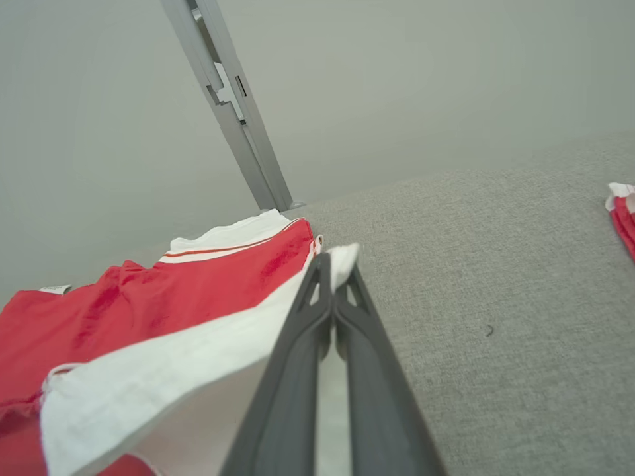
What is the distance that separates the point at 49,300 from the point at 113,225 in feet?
1.40

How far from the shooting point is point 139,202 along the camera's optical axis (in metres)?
0.71

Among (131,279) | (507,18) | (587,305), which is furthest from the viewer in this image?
(507,18)

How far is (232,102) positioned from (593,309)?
59.3cm

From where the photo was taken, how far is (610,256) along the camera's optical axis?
0.20 metres

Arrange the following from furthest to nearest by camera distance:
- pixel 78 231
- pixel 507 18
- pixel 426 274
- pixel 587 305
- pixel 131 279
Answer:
pixel 78 231
pixel 507 18
pixel 131 279
pixel 426 274
pixel 587 305

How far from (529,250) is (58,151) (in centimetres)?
81.3

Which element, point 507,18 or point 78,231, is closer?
point 507,18

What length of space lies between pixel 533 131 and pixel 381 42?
336 mm

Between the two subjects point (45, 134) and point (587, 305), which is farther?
point (45, 134)

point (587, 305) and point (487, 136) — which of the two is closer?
point (587, 305)

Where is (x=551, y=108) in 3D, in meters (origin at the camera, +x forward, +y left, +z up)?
(0.587, -0.431, 0.239)

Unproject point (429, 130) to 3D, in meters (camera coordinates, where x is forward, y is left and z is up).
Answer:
(0.613, -0.211, 0.203)

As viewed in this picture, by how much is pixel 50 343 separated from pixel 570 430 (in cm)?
38.9

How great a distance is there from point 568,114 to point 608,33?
13.6cm

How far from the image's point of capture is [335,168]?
66.1 cm

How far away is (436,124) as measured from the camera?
0.61 m

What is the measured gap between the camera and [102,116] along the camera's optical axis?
609 mm

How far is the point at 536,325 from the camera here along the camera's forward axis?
18.0 cm

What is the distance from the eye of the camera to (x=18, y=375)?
0.27 m

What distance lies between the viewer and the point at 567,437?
137mm

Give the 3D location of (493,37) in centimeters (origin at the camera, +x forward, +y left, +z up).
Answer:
(52.8, -29.0, 33.2)

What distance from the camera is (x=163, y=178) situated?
2.231ft
